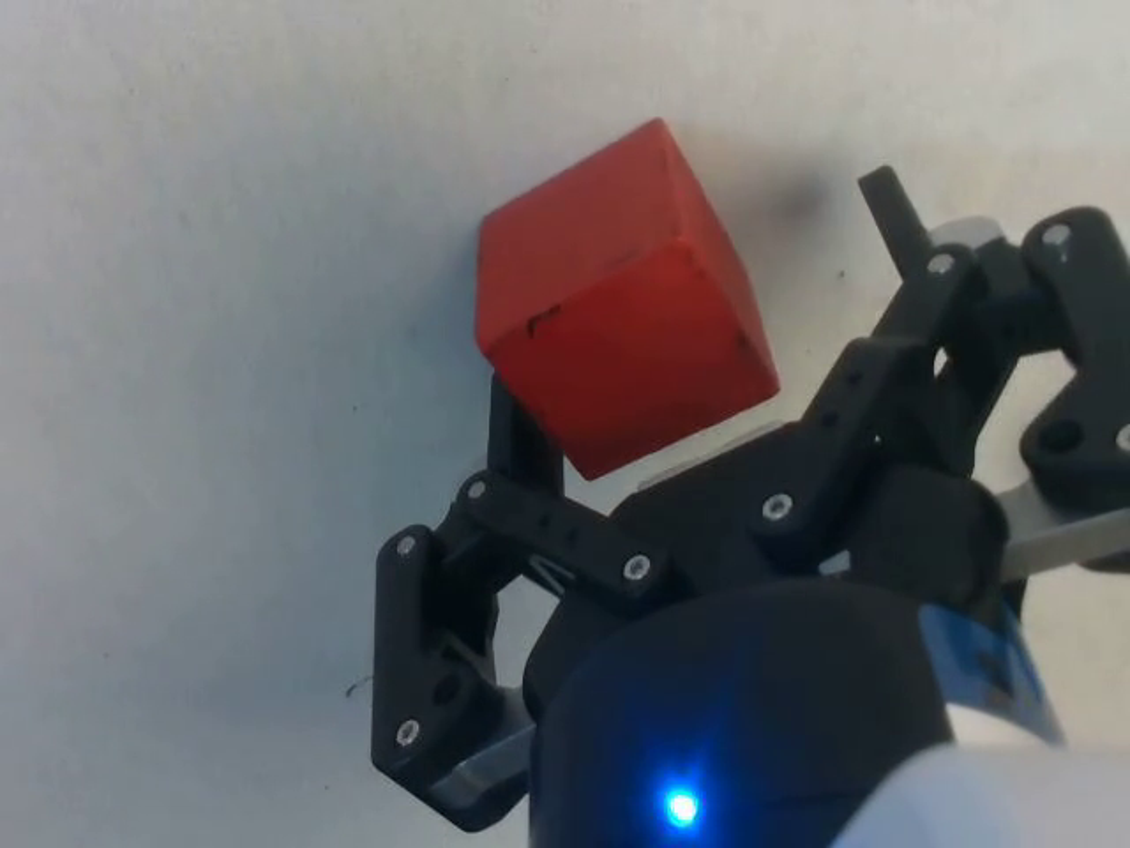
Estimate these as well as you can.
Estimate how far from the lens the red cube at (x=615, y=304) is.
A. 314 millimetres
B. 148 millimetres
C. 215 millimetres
C.
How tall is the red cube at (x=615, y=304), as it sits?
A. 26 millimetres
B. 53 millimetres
B.
